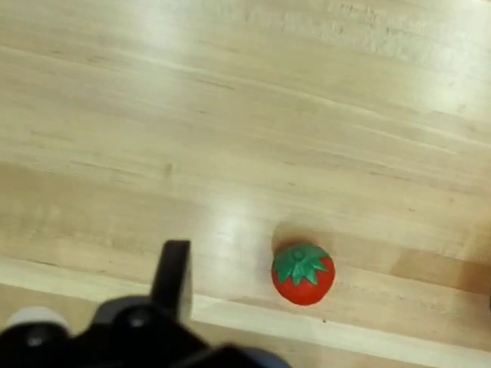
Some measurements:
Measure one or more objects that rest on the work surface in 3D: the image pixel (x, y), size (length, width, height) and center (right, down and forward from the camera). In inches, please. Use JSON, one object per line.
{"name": "red toy tomato", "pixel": [302, 273], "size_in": [1.5, 1.5, 1.7], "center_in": [1.6, 2.2, 15.5]}

